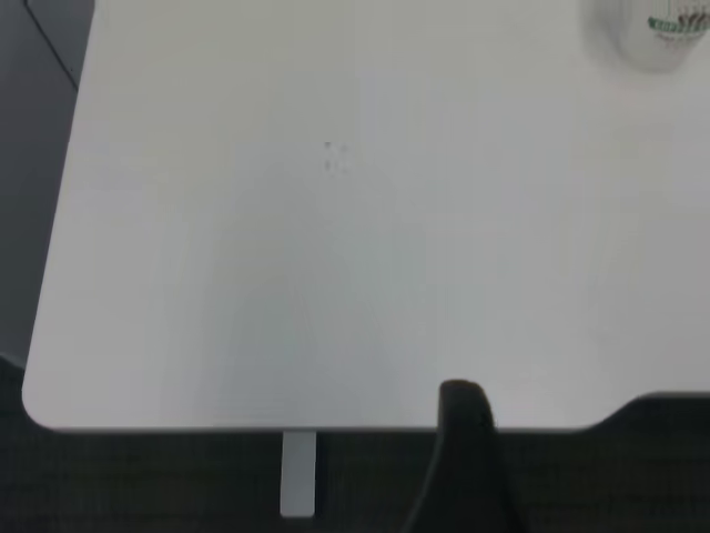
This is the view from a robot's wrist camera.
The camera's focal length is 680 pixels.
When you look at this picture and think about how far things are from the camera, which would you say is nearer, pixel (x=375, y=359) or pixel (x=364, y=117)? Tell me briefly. Pixel (x=375, y=359) is nearer.
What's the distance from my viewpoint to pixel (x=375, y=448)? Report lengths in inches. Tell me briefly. 50.4 inches, roughly.
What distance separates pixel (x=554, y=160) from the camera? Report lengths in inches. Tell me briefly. Close to 22.0 inches.
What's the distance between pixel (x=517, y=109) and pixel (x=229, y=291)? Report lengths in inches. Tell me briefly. It comes to 11.2 inches.
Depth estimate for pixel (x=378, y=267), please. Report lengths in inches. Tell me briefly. That's 20.7 inches.
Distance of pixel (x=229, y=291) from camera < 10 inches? no
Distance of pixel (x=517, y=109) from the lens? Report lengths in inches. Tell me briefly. Approximately 22.7 inches.
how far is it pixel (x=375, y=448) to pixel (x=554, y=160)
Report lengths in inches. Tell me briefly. 33.3 inches
